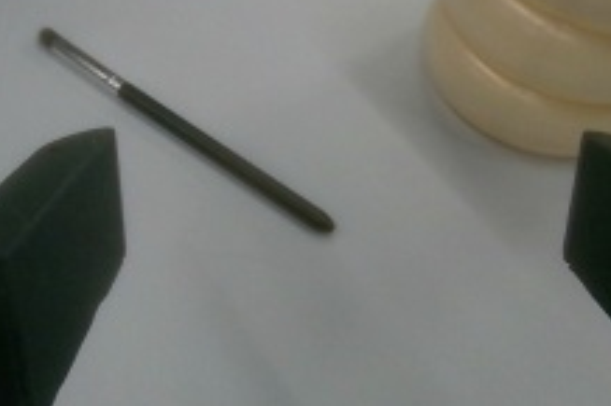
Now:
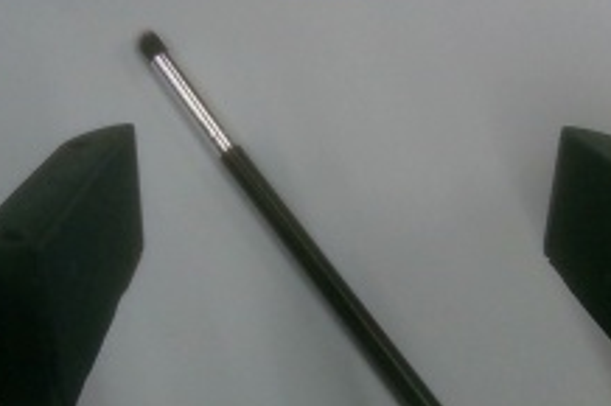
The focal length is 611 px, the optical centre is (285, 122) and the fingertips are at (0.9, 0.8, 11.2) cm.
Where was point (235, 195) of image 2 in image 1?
[136, 118]
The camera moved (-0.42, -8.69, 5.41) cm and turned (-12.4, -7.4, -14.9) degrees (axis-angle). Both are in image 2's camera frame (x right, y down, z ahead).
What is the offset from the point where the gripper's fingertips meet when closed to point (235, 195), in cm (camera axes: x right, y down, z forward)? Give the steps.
In image 1: (136, 118)
Lens distortion: small
Without the rotation = (136, 118) rotated by (12.4, 7.4, 14.9) degrees = (237, -42)
Shift in y = -42 - 195 = -237 px
Pixels from centre = -42 - 122 = -164 px
Depth = (focal length * move down - pixels from centre * move ahead) / shift = (611 * (-8.69) - (-164) * 5.41) / (-237) = (-5309.59 - (-887.24)) / (-237) = -4422.35 / (-237) = 18.7 cm
Right of the camera = (x - centre x) * depth / focal length = (235 - 285) * 18.7 / 611 = -1.5 cm
Down from the camera = (y - centre y) * depth / focal length = (195 - 122) * 18.7 / 611 = 2.2 cm
From the fingertips = (right, down, depth) - fingertips = (-1.5, 2.2, 18.7) - (0.9, 0.8, 11.2) = (-2.4, 1.4, 7.5) cm
Between the fingers? no
